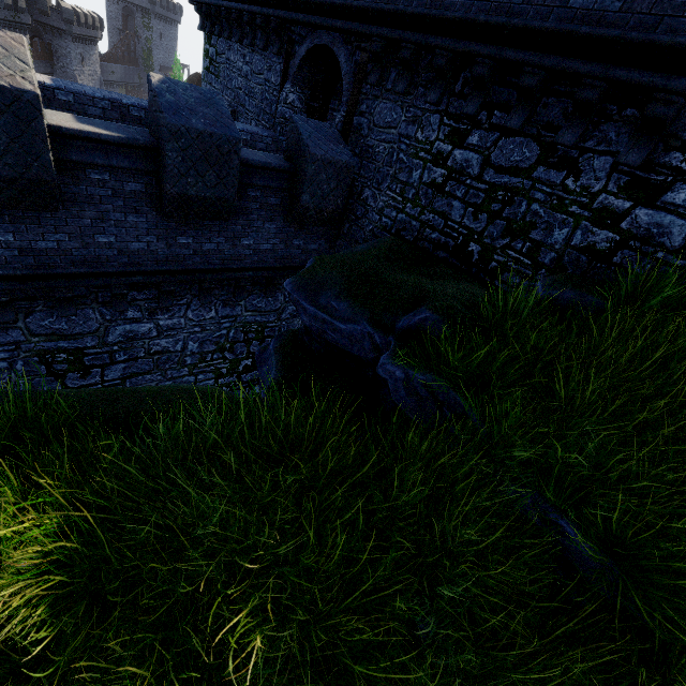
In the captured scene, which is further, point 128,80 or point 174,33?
point 174,33

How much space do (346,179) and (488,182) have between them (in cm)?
350

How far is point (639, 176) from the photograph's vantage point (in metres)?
5.05

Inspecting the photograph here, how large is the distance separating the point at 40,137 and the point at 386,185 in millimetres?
6696

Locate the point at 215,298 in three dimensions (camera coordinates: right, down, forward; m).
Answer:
(-3.62, -1.27, 9.78)

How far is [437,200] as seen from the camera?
7.63 metres

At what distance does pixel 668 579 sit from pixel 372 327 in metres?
4.05

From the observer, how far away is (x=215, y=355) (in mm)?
11109

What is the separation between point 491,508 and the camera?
345cm

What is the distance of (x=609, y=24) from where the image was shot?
467 centimetres

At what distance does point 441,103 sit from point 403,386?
6350 millimetres

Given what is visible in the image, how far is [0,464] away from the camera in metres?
3.71

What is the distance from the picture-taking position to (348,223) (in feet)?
32.6

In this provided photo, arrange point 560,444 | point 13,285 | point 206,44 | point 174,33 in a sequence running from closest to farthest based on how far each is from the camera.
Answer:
point 560,444, point 13,285, point 206,44, point 174,33

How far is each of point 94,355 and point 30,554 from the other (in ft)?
25.1

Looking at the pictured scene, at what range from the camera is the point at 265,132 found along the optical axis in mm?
11312

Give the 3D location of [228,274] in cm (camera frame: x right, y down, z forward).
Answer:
(-302, -180, 907)

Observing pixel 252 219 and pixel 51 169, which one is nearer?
pixel 51 169

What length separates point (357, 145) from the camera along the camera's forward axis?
918 cm

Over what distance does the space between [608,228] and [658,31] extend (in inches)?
94.5

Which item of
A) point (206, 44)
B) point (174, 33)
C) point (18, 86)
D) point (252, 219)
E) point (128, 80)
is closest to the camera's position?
point (18, 86)

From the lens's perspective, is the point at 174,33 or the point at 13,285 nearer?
the point at 13,285

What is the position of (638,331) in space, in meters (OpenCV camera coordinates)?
(3.45, -0.13, 4.00)
